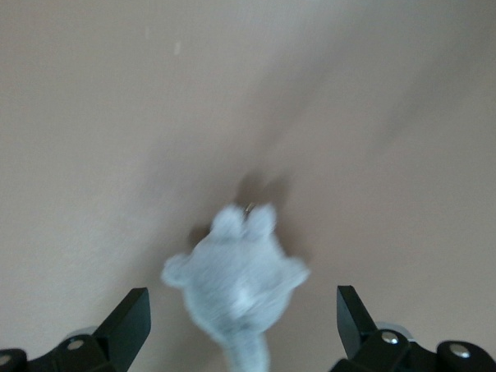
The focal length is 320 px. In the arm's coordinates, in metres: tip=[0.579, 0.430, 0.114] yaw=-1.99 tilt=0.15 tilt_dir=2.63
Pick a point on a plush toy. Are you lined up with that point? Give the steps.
Plush toy: at (238, 279)
Spot straight below the gripper: (250, 229)
Offset right in the image ≈ -0.008 m
Offset up in the image ≈ -0.024 m
Image right, in the arm's axes = (cos(yaw), sin(yaw)) = (cos(-1.99), sin(-1.99)) = (-0.407, -0.913)
Image up, in the arm's axes = (-sin(yaw), cos(yaw)) = (0.913, -0.407)
Move = offset right * image right + offset up * image up = -0.008 * (-0.407, -0.913) + (-0.024) * (0.913, -0.407) = (-0.019, 0.017) m
New position = tip + move = (0.579, 0.430) + (-0.019, 0.017) = (0.560, 0.447) m
Length of the move = sqrt((-0.019)^2 + 0.017^2) = 0.025 m
Lined up (within 0.02 m)? 0.025 >= 0.02, so no
